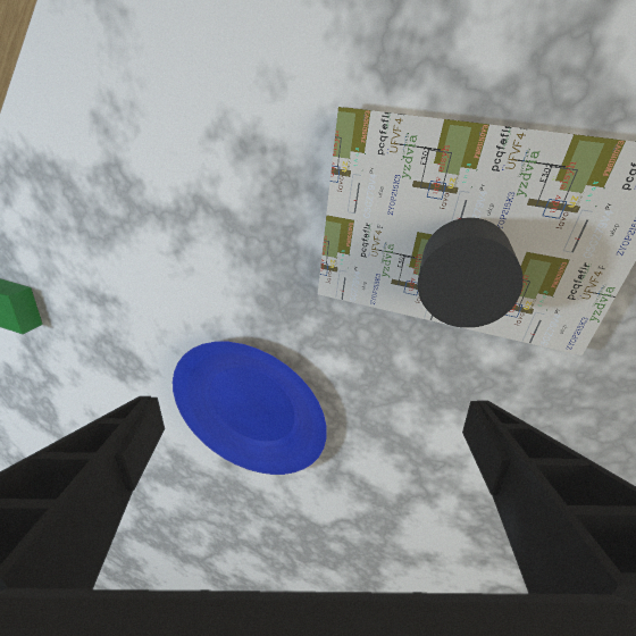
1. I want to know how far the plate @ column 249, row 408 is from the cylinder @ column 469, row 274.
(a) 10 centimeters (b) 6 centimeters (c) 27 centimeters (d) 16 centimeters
c
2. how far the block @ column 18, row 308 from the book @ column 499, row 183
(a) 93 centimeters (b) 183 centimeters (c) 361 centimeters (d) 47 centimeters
d
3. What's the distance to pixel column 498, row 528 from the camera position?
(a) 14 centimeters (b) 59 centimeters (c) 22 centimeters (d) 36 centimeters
d
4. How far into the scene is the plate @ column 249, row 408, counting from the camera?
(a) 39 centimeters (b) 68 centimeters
a
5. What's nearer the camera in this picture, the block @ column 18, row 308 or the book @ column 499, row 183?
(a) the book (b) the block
a
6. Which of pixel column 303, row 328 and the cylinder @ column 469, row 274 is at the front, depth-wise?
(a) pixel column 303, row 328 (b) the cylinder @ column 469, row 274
b
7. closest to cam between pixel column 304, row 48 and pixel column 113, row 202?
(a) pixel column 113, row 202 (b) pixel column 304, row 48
b
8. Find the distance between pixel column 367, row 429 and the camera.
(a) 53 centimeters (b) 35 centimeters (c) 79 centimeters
b
